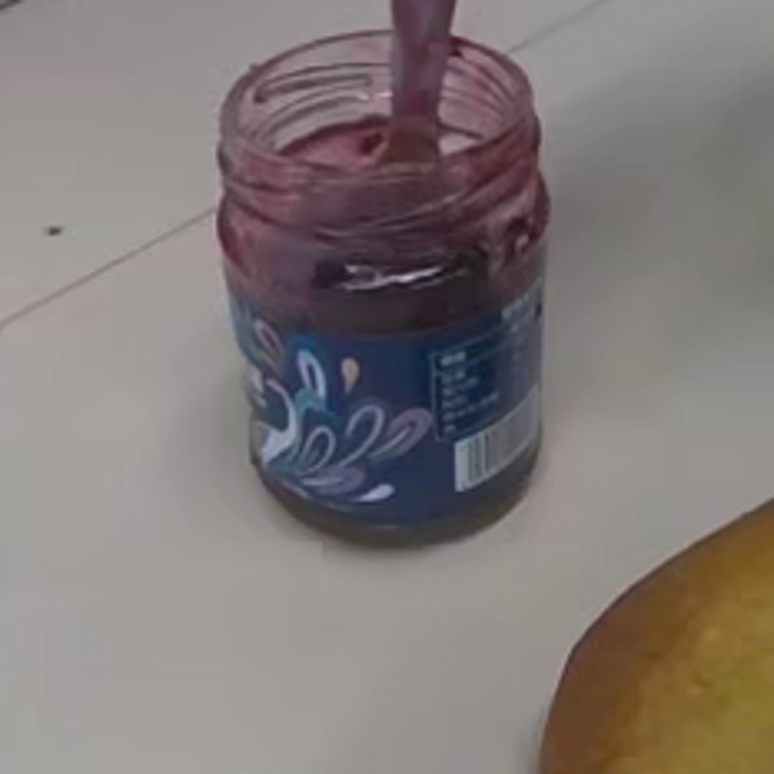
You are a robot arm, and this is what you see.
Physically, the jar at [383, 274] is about 8.8 cm in length.
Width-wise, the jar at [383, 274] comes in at 5.2 cm.
